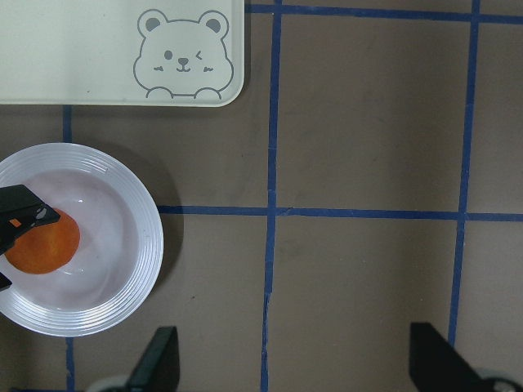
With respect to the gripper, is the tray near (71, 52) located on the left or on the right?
Pretty sure it's left.

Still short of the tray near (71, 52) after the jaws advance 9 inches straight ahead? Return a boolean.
True

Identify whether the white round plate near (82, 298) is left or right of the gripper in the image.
left

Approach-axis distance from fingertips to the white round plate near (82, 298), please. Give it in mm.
About 286 millimetres along the axis.

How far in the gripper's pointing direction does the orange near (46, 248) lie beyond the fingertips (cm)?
About 23.5 centimetres, forward only.

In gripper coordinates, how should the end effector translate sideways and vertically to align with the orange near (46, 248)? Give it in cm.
Aligning the claw with the orange near (46, 248) in the gripper's own frame takes 24.0 centimetres to the left and 2.4 centimetres down.

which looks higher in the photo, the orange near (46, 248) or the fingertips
The orange near (46, 248) is higher in the photo.

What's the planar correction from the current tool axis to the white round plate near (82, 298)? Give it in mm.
Move 229 millimetres to the left and 98 millimetres down.

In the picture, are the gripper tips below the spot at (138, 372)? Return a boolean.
False.

